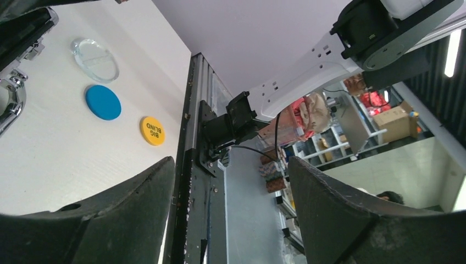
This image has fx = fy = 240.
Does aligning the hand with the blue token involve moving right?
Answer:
No
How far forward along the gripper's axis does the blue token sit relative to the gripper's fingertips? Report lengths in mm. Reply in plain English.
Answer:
Still 154 millimetres.
